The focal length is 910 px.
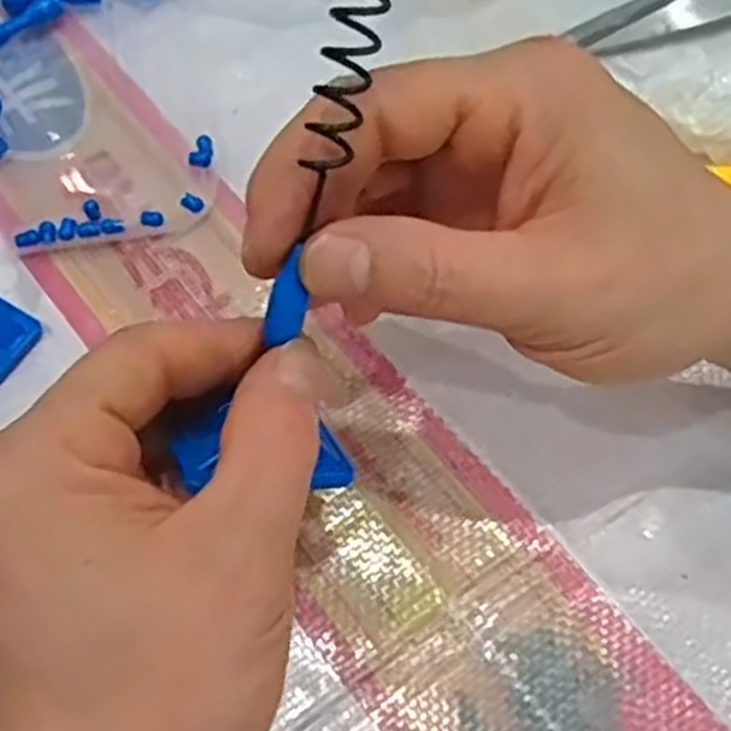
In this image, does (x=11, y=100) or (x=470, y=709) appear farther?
(x=11, y=100)

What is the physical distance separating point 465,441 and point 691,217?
10.5 cm

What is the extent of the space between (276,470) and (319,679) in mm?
84

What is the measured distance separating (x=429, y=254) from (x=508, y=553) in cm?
10.6

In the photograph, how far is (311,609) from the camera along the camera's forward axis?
260 mm

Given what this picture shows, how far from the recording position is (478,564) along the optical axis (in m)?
0.27

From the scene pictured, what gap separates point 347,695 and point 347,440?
7.4 cm

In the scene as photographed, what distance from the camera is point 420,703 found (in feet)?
0.82

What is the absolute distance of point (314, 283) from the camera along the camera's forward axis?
0.21 meters

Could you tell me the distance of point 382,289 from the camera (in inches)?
8.17

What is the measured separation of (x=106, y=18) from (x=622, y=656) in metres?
0.29

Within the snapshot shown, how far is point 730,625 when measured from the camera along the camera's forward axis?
0.27 meters

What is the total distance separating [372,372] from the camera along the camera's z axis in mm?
293

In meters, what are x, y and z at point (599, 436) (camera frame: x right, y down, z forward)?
(0.073, 0.022, 0.290)

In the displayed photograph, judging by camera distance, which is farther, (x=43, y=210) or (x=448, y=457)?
(x=43, y=210)

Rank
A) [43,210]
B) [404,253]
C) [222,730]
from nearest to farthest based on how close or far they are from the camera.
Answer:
[222,730]
[404,253]
[43,210]

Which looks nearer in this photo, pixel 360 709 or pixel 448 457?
pixel 360 709

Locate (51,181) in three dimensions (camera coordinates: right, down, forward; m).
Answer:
(-0.111, -0.065, 0.318)

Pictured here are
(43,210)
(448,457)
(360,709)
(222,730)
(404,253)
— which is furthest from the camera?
(43,210)

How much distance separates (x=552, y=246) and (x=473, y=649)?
120mm

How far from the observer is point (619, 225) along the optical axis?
198 mm

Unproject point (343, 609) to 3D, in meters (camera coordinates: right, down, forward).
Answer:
(-0.006, 0.069, 0.260)

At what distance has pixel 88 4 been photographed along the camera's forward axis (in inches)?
13.86
